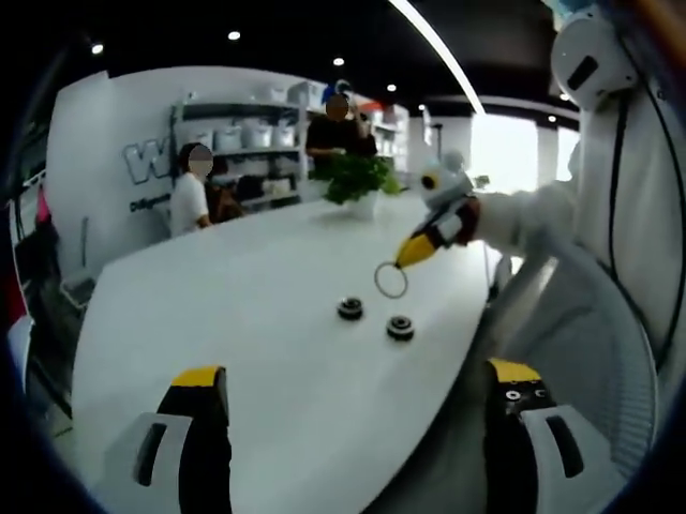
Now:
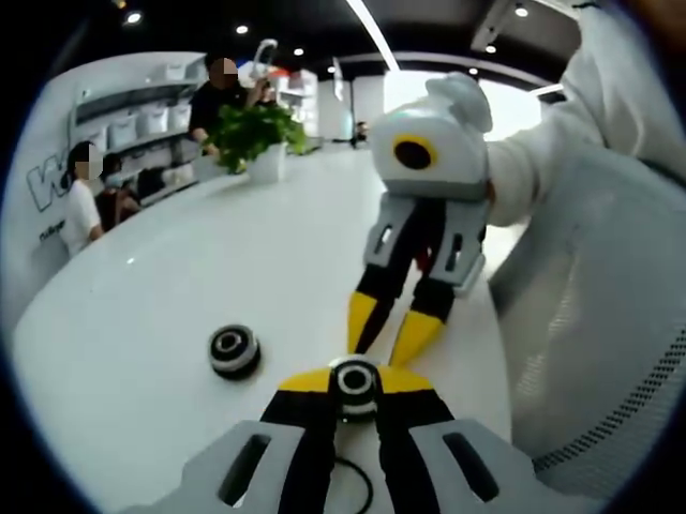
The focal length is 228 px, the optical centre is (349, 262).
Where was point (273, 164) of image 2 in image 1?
[370, 205]
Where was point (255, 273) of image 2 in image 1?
[361, 281]
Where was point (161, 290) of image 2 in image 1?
[299, 278]
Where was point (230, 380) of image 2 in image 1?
[347, 320]
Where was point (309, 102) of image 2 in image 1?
[400, 137]
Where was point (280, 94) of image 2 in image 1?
[374, 128]
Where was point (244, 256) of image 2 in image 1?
[354, 270]
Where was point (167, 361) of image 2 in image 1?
[310, 310]
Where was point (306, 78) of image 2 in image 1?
[398, 114]
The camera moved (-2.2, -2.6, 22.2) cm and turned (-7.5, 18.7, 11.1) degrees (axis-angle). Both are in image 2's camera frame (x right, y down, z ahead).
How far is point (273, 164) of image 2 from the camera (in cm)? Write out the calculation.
Match in image 1: (370, 205)
Lens distortion: too large to triangulate
Depth by eye ≈ 69.2 cm
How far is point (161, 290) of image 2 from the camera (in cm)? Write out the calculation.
Match in image 1: (299, 278)
Lens distortion: too large to triangulate
Depth by eye ≈ 21.6 cm
